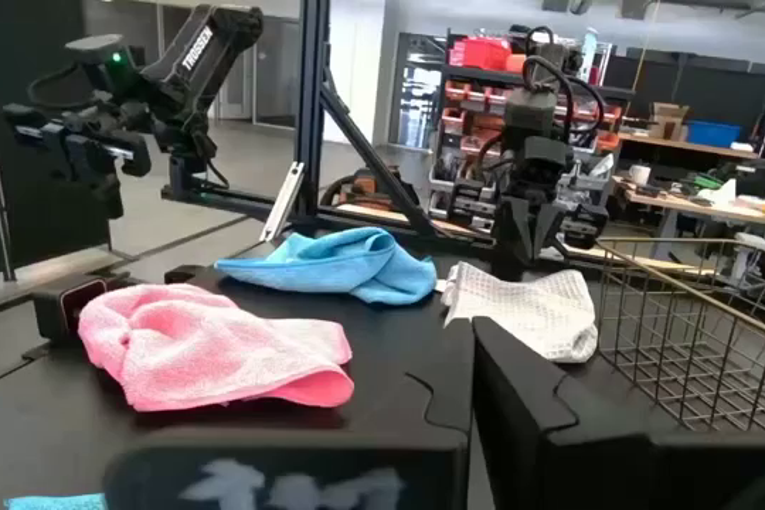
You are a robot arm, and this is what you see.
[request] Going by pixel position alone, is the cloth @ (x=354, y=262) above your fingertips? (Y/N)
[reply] Y
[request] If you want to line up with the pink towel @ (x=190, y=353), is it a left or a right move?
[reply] Left
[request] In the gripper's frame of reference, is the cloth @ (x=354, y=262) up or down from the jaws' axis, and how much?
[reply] Down by 140 millimeters
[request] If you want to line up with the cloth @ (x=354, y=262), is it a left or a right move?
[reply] Left
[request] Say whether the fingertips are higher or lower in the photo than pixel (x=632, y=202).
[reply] Lower
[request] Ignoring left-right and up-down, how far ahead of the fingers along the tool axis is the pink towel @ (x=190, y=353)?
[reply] Roughly 203 millimeters
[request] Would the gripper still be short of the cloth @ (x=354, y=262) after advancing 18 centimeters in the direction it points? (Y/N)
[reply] Y
